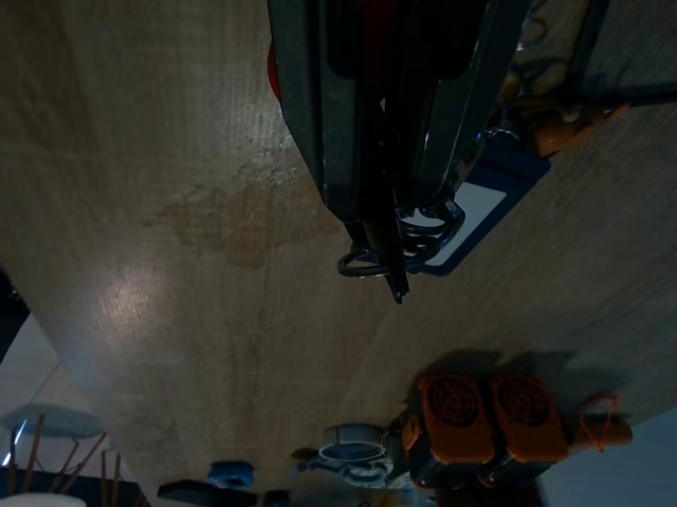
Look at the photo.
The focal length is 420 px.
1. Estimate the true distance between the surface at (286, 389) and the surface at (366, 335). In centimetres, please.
Approx. 12.6 centimetres
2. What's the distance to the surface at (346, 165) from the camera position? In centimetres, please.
Approx. 7.3 centimetres
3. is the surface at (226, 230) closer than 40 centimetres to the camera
Yes
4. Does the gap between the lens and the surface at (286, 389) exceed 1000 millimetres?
No
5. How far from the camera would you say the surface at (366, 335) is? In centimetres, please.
Approx. 34.8 centimetres
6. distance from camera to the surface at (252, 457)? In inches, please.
Approx. 23.8 inches
